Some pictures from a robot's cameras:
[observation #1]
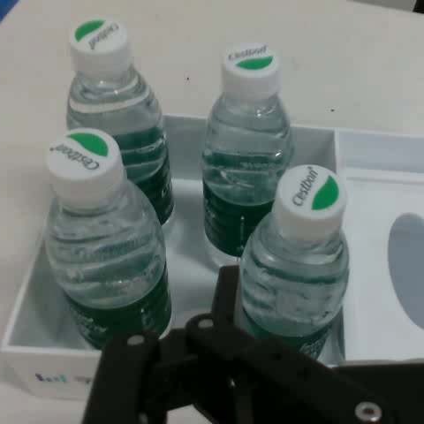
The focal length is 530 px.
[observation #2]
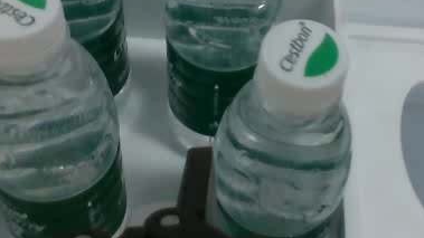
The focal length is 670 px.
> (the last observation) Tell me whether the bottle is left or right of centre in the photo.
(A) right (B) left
B
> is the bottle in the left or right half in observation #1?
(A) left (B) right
A
